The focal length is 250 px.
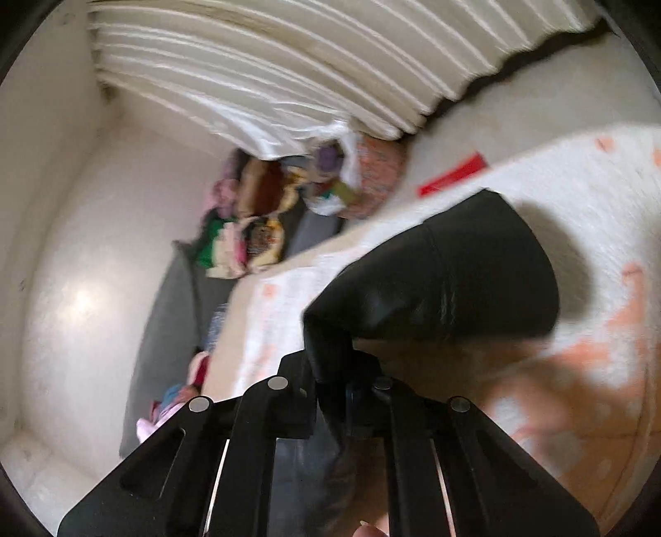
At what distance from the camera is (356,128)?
3.769 ft

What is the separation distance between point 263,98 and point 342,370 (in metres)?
1.658

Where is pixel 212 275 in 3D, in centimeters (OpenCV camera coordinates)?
(-89.7, 2.9, 182.0)

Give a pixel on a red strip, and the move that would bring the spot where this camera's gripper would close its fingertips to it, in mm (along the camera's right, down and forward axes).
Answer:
[452, 174], offset (501, -432, 758)

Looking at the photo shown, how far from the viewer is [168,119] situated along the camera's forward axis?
1.744 metres

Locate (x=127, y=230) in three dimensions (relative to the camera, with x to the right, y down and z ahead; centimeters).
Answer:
(-184.7, -37.9, 176.6)

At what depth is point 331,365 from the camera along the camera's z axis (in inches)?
3.44

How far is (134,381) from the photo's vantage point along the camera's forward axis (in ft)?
5.062

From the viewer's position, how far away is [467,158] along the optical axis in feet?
2.722

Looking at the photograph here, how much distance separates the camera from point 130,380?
1.594 m

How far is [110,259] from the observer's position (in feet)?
5.473

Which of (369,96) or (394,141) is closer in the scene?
(369,96)

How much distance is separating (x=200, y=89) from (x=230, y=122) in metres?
0.357

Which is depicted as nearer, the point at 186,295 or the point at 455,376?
the point at 455,376

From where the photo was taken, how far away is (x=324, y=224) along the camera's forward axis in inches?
60.34

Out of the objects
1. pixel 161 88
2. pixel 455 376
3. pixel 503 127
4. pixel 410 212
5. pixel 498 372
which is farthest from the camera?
pixel 161 88

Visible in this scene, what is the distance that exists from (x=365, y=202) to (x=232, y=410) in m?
1.317

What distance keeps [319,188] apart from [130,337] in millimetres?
2012
